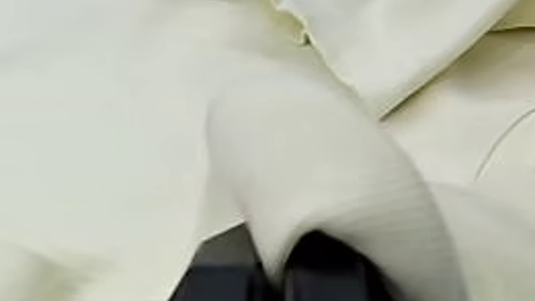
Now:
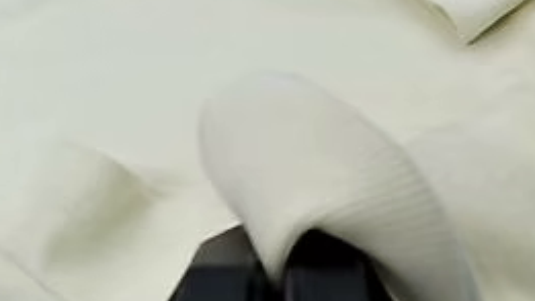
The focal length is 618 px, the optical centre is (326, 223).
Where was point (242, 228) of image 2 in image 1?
on the gripper
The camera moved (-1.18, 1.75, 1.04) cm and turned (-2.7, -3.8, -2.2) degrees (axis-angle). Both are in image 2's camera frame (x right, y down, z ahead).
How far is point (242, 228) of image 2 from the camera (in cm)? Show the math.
In image 1: it moves with the camera, so can't triangulate
Depth by eye ≈ 8.6 cm
